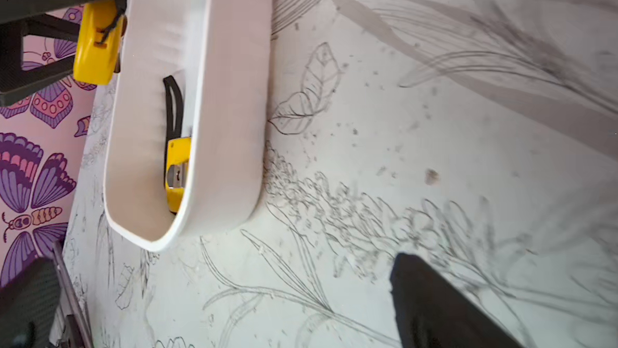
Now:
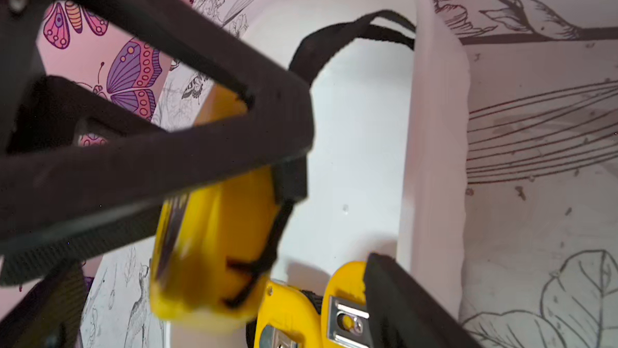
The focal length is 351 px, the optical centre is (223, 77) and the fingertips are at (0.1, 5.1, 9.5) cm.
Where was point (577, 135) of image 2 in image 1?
out of view
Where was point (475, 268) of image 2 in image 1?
[277, 81]
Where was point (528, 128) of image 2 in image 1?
out of view
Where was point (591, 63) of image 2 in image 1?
out of view
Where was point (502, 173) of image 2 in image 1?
[290, 19]
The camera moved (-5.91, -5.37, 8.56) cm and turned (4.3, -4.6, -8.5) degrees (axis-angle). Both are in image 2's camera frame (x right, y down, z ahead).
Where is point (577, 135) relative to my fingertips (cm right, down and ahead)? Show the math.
In image 1: out of view, so can't triangulate
Depth ≈ 14.8 cm
Right of the camera ≈ 15.0 cm
Down from the camera ≈ 2.3 cm
From the fingertips = (right, down, depth) - fingertips = (15.0, 2.3, 14.8) - (0.1, 5.1, 9.5) = (14.9, -2.8, 5.3) cm
Is that point where the fingertips would close? no
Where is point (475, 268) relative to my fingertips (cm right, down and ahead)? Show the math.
In image 1: (277, 81)
Lens distortion: small
Corrected for the turn = (277, 81) rotated by (-4.3, 4.6, 8.5) degrees = (303, 118)
Parallax in x = 303 - 475 = -172 px
Pixels from centre = 303 - 223 = 80 px
Depth = (focal length · move right - pixels from centre · move ahead) / parallax = (351 · (-5.91) - 80 · 8.56) / (-172) = (-2074.41 - 684.8) / (-172) = -2759.21 / (-172) = 16.0 cm
Right of the camera ≈ 11.5 cm
Down from the camera ≈ 8.1 cm
From the fingertips = (right, down, depth) - fingertips = (11.5, 8.1, 16.0) - (0.1, 5.1, 9.5) = (11.4, 3.0, 6.5) cm
Is that point where the fingertips would close? no
